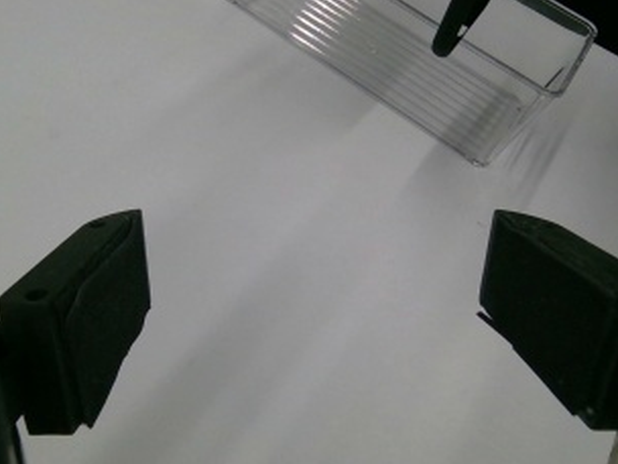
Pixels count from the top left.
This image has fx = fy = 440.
Q: Camera-to-tray located at (425, 64) range? A rough figure will do. Spell it out.
A: thirty-seven centimetres
Q: What's the distance between the tray located at (425, 64) and point (110, 167)? A rough figure will do. Spell it out.
A: twenty-six centimetres
Q: please estimate depth for point (366, 188)
A rough figure will do. Spell it out.
A: twenty-nine centimetres
Q: Need the farther of point (289, 446) and point (110, 167) from the camera.
A: point (110, 167)
